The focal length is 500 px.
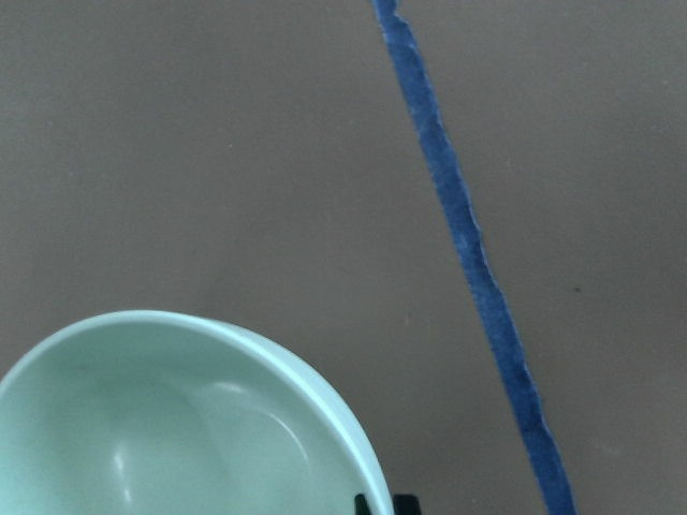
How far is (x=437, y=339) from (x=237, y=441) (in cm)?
8.4

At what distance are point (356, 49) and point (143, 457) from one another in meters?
0.17

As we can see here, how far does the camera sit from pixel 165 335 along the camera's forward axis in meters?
0.18

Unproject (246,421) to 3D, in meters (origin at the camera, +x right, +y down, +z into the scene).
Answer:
(-0.037, 0.062, 0.186)

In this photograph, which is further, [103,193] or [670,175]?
[103,193]

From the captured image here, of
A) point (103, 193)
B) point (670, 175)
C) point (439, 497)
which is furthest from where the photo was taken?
point (103, 193)

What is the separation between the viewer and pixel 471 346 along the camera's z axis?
0.17 metres

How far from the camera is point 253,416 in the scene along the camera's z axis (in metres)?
0.18

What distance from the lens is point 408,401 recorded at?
0.583 feet

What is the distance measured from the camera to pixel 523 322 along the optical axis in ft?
0.55

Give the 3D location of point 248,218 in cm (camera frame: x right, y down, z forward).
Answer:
(-3.7, -1.4, 18.9)

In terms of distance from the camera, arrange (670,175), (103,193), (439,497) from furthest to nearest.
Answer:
(103,193), (439,497), (670,175)

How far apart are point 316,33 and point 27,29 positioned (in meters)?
0.13

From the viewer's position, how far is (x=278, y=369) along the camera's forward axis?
182 mm

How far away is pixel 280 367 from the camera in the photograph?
18.2 centimetres

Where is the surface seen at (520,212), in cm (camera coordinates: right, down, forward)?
(5.8, -1.4, 16.5)

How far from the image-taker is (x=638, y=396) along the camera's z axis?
15.9 cm

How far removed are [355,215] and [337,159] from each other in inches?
0.83

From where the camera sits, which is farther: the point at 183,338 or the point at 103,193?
the point at 103,193

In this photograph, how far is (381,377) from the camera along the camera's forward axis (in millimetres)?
180

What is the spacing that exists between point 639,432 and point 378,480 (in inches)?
3.42

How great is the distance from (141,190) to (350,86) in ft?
0.31
